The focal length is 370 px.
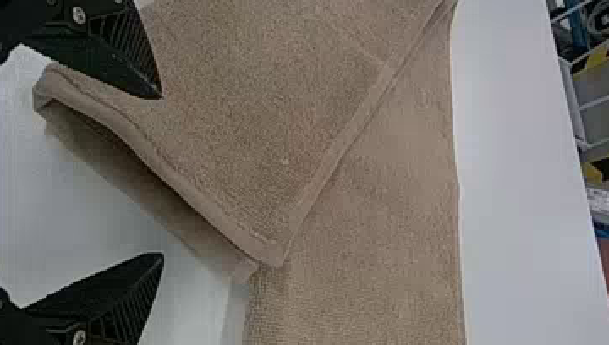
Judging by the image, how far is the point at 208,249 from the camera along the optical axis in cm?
21.3

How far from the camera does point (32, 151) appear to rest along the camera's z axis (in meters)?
0.192

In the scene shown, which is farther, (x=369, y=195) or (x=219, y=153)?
(x=369, y=195)

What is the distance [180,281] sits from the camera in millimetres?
202

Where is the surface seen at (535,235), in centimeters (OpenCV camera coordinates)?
(21.6, 5.9, 34.3)

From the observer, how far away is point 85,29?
0.401 ft

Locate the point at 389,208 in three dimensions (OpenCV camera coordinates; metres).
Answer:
(0.063, 0.027, 0.271)

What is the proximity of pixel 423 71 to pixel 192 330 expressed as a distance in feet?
0.932

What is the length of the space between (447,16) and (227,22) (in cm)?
22.7

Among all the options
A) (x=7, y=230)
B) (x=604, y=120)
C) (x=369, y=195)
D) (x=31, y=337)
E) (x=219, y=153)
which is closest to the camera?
(x=31, y=337)

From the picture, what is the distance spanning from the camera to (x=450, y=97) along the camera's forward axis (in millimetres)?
347

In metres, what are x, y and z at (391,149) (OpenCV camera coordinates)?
(0.068, -0.018, 0.290)

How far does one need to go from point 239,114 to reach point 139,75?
0.094 metres

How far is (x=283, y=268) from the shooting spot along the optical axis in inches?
8.60

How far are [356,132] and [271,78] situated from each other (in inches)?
2.88

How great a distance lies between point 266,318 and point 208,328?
0.032 m

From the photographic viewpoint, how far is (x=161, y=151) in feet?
0.661

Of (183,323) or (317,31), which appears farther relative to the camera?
(317,31)

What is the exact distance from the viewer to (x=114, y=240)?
0.637ft

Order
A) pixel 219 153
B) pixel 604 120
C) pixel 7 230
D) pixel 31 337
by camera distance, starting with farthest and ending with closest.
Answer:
pixel 604 120, pixel 219 153, pixel 7 230, pixel 31 337

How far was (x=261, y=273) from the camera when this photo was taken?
21.4cm

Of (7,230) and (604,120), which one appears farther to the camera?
(604,120)

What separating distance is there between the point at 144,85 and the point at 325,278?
0.494 ft
